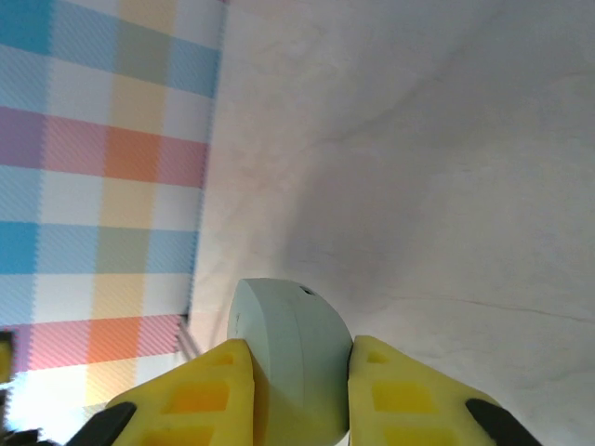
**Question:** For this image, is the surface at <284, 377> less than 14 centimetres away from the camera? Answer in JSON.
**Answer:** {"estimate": true}

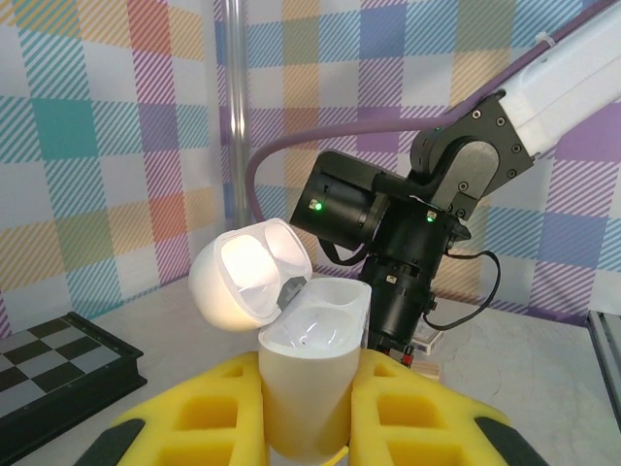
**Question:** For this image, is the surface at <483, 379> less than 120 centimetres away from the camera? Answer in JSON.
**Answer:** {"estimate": true}

